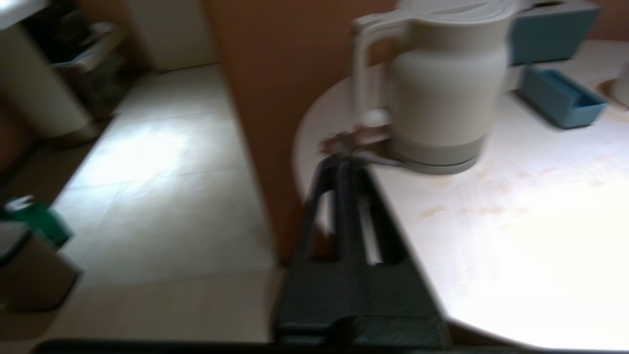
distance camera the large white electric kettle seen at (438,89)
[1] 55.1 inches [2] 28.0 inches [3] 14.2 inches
3
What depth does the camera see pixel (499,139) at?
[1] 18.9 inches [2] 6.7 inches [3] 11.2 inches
1
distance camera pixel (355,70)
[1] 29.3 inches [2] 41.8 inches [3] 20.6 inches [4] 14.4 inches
4
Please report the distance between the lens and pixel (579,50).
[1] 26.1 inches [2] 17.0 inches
1
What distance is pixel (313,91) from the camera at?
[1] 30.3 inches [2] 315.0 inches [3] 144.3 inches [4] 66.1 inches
1
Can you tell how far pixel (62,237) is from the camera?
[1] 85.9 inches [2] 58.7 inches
2
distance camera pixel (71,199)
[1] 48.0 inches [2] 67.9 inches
2
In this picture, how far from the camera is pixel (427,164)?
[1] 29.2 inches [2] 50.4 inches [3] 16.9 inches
3
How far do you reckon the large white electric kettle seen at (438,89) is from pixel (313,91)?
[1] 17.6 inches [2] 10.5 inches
1
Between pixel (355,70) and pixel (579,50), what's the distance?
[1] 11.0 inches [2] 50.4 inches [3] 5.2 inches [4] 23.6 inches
4
